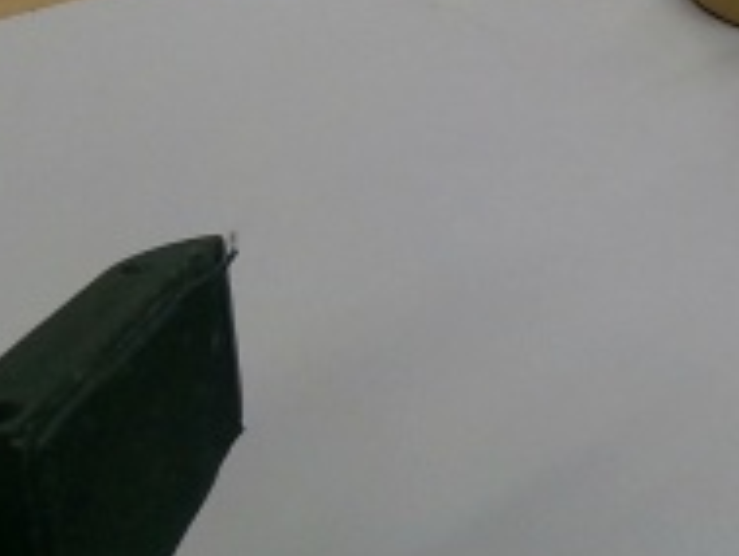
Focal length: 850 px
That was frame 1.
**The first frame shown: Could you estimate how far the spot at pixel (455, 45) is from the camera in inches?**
14.0 inches

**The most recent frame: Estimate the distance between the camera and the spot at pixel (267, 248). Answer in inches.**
11.0 inches

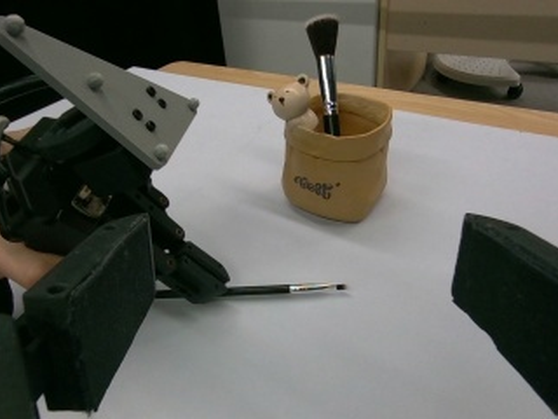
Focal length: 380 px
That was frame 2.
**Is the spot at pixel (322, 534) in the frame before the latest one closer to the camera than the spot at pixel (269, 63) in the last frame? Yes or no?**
yes

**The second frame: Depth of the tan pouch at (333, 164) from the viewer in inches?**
10.4 inches

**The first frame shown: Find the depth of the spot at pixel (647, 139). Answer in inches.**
11.8 inches

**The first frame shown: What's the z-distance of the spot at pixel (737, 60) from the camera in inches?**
12.9 inches

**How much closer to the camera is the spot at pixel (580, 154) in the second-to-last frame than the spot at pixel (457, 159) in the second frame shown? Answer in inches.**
2.0 inches

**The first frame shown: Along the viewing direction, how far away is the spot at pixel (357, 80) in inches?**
13.5 inches

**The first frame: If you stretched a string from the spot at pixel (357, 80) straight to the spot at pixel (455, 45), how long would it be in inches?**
1.8 inches

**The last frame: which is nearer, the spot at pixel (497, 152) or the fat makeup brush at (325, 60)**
the fat makeup brush at (325, 60)

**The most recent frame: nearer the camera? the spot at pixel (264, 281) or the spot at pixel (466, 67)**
the spot at pixel (264, 281)

